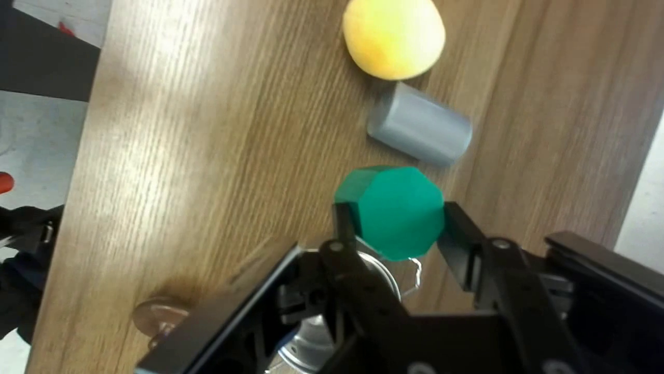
Operator: Set the gripper width for the green block: how wide is it? I need it in m.
Robot: 0.051 metres.
Operator: What is the depth value of the green block? I need it in m.
Robot: 0.162 metres.
